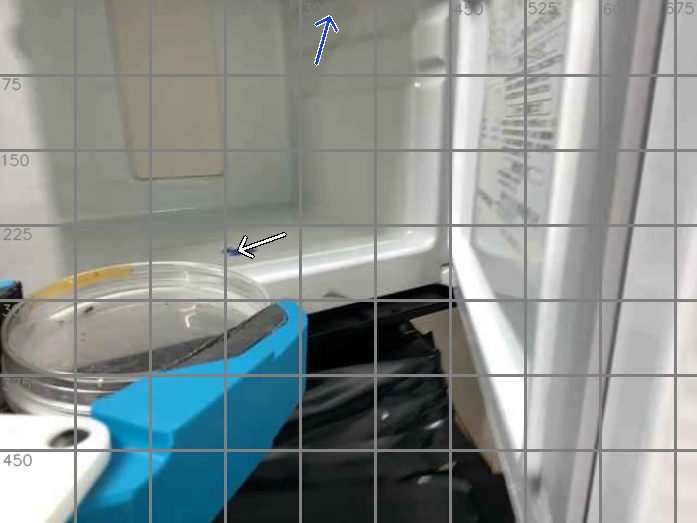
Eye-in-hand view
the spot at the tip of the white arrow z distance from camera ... 39 cm.
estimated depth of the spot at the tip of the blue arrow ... 50 cm.
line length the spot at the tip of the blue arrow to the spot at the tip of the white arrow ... 27 cm.
